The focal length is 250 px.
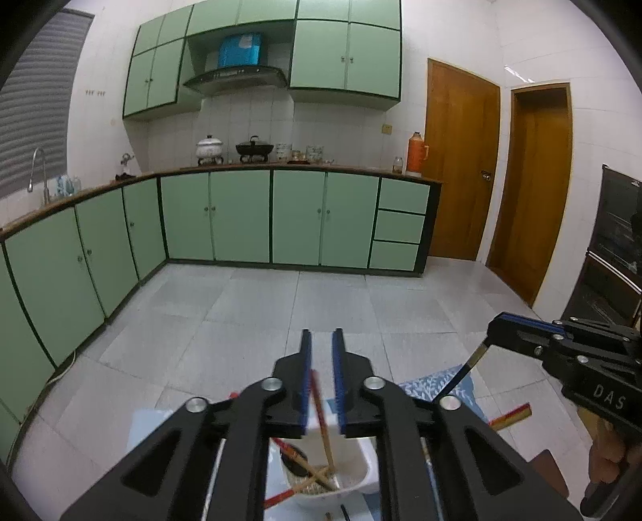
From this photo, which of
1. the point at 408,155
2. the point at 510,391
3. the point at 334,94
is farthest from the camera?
the point at 408,155

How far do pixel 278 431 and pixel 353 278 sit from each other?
177.8cm

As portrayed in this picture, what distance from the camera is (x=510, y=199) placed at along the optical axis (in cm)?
190.3

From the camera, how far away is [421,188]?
1.551 metres

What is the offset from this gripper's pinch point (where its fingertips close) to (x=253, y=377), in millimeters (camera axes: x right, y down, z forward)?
(-289, 415, 825)

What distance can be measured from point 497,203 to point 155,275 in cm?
325.6

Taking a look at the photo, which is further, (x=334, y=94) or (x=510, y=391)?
(x=334, y=94)

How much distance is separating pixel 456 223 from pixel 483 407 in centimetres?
192.0

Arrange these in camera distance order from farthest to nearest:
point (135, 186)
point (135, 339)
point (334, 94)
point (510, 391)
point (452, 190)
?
point (452, 190) → point (334, 94) → point (135, 186) → point (135, 339) → point (510, 391)

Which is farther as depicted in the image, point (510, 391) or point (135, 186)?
point (135, 186)

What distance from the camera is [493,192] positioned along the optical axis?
6.639 ft

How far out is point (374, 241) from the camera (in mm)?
1748

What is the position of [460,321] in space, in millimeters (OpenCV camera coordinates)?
(899, 315, 1390)

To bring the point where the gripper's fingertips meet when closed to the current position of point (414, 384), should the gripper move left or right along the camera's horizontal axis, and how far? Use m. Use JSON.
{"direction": "right", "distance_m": 0.166}

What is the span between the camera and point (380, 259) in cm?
181.0

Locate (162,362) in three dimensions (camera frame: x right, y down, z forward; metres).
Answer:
(-0.754, 0.425, 0.934)

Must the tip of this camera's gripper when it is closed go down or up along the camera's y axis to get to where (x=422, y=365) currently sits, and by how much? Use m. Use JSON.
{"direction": "down", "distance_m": 0.417}

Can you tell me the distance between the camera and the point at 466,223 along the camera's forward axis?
7.265 ft

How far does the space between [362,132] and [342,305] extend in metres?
1.478

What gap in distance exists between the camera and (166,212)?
1.639 m

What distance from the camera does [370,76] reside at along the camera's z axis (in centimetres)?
127.8

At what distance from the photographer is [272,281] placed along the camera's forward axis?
5.533ft

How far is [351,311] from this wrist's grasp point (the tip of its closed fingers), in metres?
1.334

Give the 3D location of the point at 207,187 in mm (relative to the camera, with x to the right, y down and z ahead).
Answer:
(-820, -614, 1564)

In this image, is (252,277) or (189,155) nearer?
(252,277)

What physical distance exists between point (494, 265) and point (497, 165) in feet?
3.627

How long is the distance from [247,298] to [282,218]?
23.72 inches
